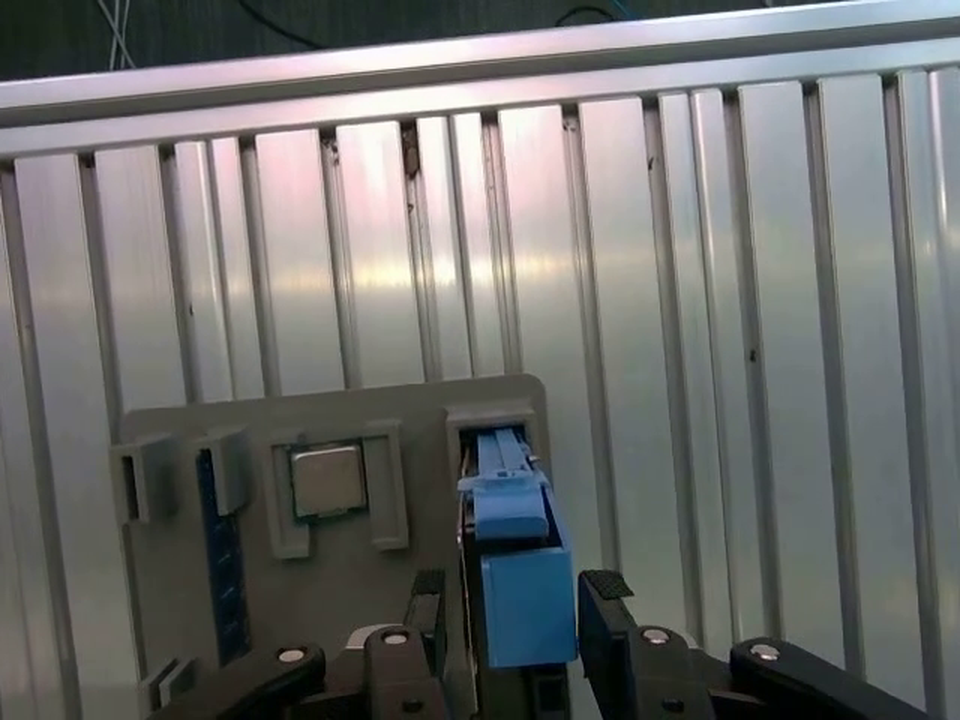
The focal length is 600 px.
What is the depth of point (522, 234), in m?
0.293
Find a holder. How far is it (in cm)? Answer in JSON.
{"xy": [362, 428], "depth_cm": 28.1}
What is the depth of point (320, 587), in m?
0.289
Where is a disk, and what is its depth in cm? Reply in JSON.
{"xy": [518, 557], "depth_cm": 13.6}
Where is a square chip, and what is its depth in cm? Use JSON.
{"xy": [327, 480], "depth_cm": 27.8}
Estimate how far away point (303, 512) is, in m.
0.276
